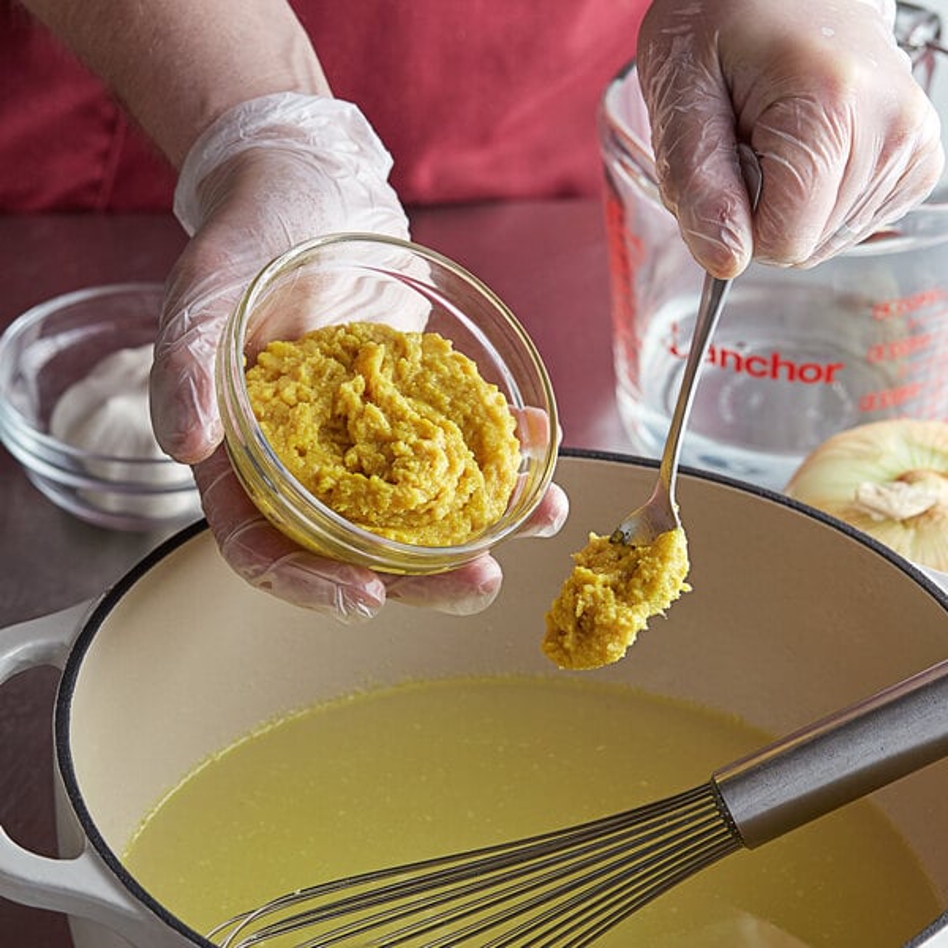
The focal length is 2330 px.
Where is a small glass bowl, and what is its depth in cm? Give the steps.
Position in the image: (397, 304)
Opposite edges: (280, 256), (507, 534)
Size in the image = √((507 - 280)² + (534 - 256)²) = 359 px
Physical size ≈ 10.5 cm
Depth = focal length · physical size / size in the image = 2330 · 10.5 / 359 = 68.1 cm
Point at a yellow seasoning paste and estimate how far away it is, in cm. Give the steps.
Position in the image: (389, 430)
Opposite edges: (256, 361), (509, 496)
Size in the image = √((509 - 256)² + (496 - 361)²) = 287 px
Physical size ≈ 8.0 cm
Depth = focal length · physical size / size in the image = 2330 · 8.0 / 287 = 64.9 cm
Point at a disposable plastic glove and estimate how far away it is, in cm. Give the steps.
Position in the image: (231, 240)
Opposite edges: (245, 103), (326, 610)
Size in the image = √((326 - 245)² + (610 - 103)²) = 513 px
Physical size ≈ 15.6 cm
Depth = focal length · physical size / size in the image = 2330 · 15.6 / 513 = 70.9 cm
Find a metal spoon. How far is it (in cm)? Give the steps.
Position in the image: (705, 324)
Opposite edges: (642, 545), (756, 157)
Size in the image = √((756 - 642)² + (545 - 157)²) = 404 px
Physical size ≈ 11.4 cm
Depth = focal length · physical size / size in the image = 2330 · 11.4 / 404 = 65.7 cm
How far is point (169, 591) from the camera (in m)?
0.679
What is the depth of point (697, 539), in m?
0.724
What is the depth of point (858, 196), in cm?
68.6
